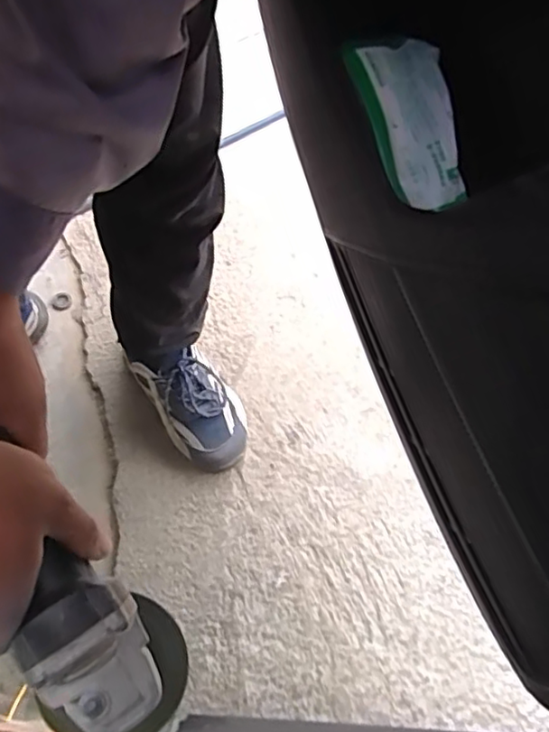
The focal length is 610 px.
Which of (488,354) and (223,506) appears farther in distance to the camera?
(223,506)

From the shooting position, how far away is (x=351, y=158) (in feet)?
1.133

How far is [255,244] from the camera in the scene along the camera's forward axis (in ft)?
3.515

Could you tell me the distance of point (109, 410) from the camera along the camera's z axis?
0.879m

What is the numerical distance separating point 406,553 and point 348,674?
0.167 metres

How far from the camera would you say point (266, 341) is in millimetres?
953

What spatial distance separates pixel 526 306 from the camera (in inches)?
9.29

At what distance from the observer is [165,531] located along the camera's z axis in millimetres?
780

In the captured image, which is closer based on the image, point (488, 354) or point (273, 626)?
point (488, 354)

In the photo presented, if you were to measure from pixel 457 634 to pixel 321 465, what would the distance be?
266 mm

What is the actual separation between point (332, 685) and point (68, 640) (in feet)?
1.539

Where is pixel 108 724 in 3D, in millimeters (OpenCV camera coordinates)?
(-97, 211, 339)

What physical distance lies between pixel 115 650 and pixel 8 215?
0.245m

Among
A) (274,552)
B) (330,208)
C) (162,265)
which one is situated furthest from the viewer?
(274,552)

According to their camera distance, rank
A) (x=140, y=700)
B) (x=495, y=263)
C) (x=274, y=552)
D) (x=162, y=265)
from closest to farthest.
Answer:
1. (x=495, y=263)
2. (x=140, y=700)
3. (x=162, y=265)
4. (x=274, y=552)

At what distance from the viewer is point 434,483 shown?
347 mm

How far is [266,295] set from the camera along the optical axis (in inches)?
39.39

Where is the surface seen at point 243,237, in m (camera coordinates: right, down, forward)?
(-0.056, -0.220, 1.069)

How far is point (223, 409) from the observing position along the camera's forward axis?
0.824 metres

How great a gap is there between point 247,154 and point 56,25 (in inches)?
32.10

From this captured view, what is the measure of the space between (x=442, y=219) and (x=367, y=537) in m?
0.589

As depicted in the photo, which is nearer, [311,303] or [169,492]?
[169,492]

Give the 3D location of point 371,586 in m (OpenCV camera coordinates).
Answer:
(0.120, 0.275, 0.753)
